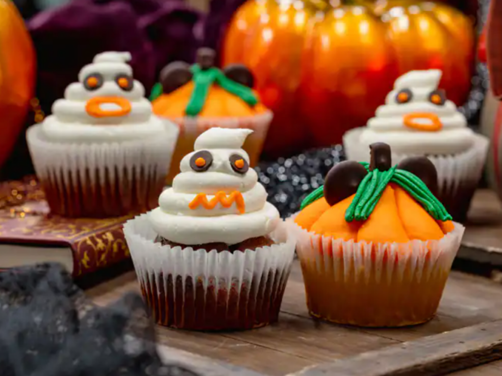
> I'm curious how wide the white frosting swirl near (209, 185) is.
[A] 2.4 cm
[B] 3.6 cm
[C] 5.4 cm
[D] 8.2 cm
[C]
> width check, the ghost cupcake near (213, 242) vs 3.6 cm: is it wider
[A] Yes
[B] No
[A]
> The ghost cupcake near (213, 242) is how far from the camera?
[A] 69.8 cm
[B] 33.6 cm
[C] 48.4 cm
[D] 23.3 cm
[C]
